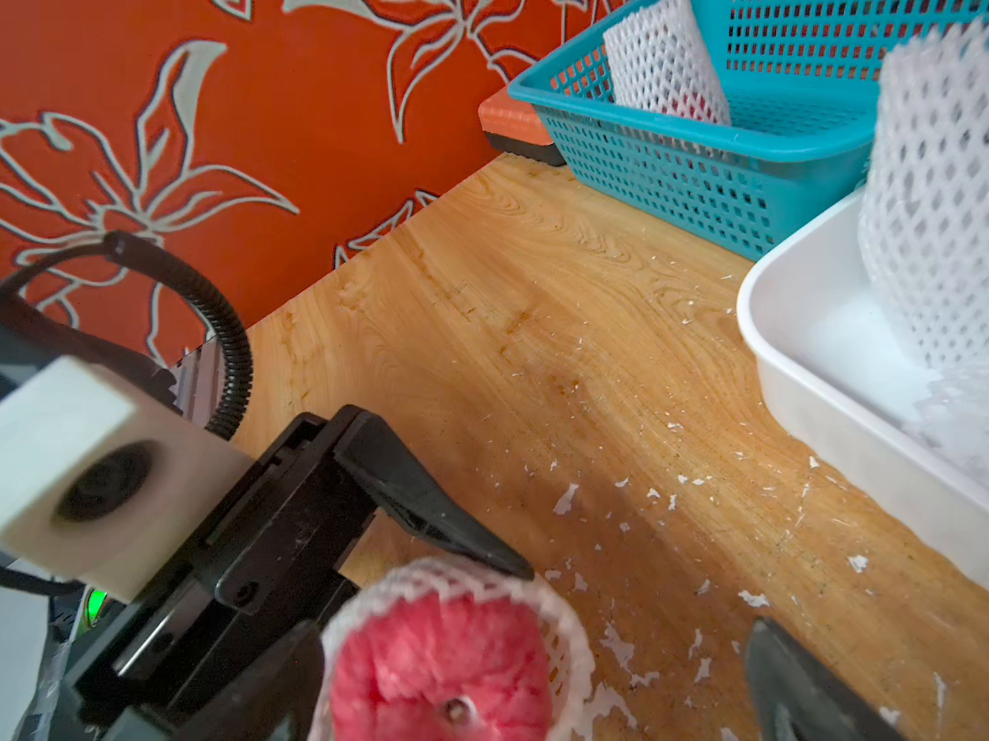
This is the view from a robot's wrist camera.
Q: lateral offset of the white tray at (849, 369) from the end effector's fingertips. Reply in plain English. Estimate: 16.5 centimetres to the right.
Can you tell me the distance from the gripper's fingers to the teal basket at (742, 180)? Reply in plain English. 26.3 centimetres, roughly.
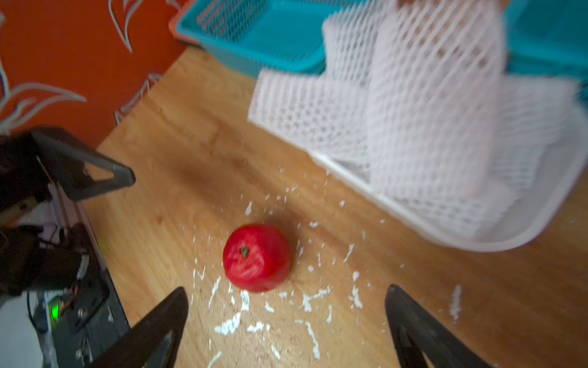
Q: lateral offset of the white tray at (529, 215) from the end effector's fingertips. Reply in plain English. Estimate: 18.1 centimetres to the right.
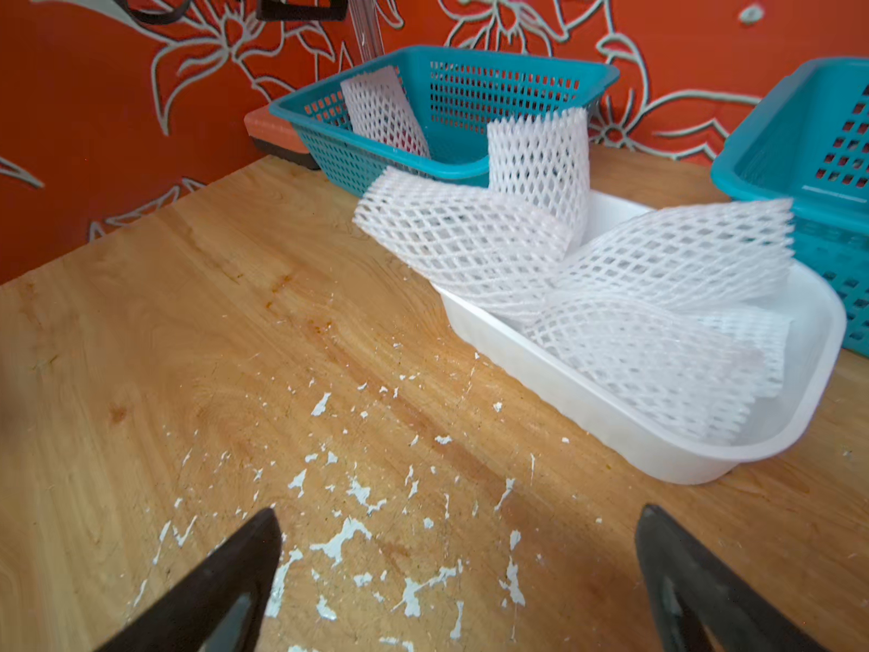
Q: lateral offset of the white tray at (679, 460) from the end effector's fingertips. Reply in plain English. Estimate: 10.8 centimetres to the right.
